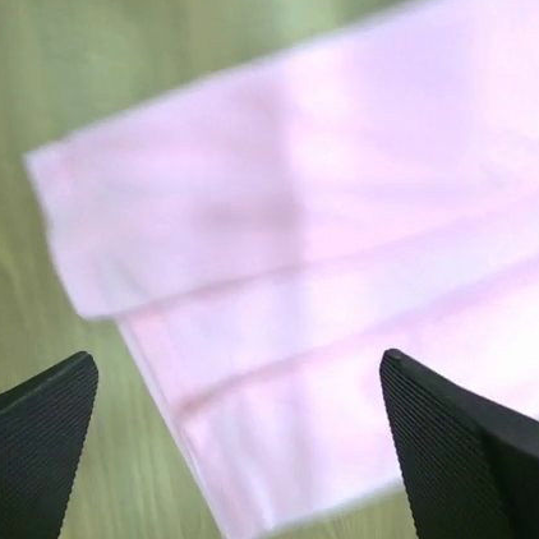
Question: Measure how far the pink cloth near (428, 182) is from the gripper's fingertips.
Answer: 176 mm

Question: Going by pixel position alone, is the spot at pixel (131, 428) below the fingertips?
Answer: yes

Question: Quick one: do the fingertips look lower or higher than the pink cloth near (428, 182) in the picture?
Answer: lower

